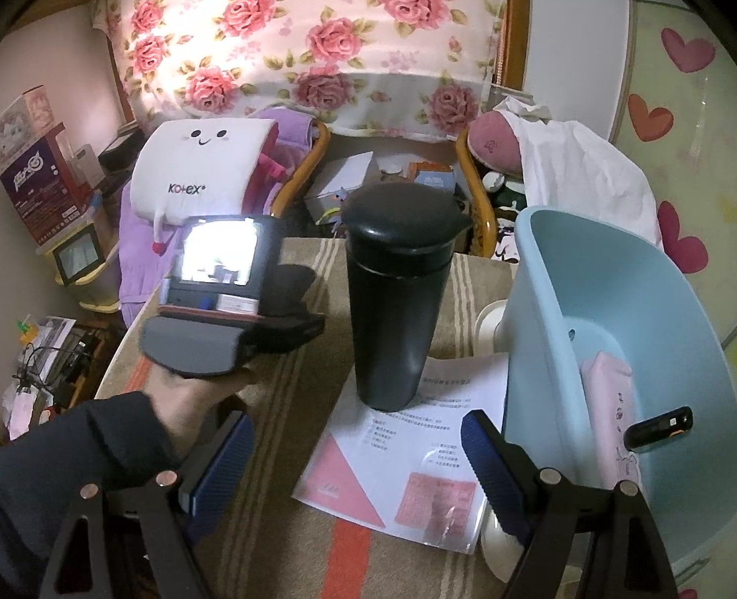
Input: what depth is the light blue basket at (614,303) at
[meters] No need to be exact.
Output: It's 0.32 meters away.
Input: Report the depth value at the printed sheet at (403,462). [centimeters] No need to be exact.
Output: The depth is 25 centimeters.
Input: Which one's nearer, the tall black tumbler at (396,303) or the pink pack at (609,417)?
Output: Looks like the tall black tumbler.
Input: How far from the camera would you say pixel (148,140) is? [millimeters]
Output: Looks like 558 millimeters.
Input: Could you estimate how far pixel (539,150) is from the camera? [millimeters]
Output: 539 millimeters.
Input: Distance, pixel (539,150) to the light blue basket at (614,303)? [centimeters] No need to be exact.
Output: Looks like 40 centimeters.
